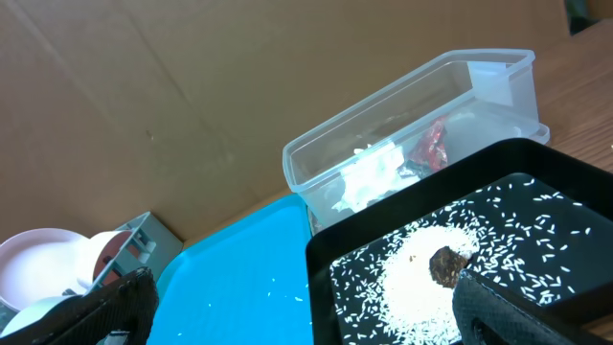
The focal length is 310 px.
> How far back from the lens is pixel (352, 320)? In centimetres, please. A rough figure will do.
30
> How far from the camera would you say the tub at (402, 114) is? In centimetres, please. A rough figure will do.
52
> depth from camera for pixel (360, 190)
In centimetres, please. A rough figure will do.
38
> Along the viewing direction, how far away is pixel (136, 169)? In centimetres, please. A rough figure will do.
62
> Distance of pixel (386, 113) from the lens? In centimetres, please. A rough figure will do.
52
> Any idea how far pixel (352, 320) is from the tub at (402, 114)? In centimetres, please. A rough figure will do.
35
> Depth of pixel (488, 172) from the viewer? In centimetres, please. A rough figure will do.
35
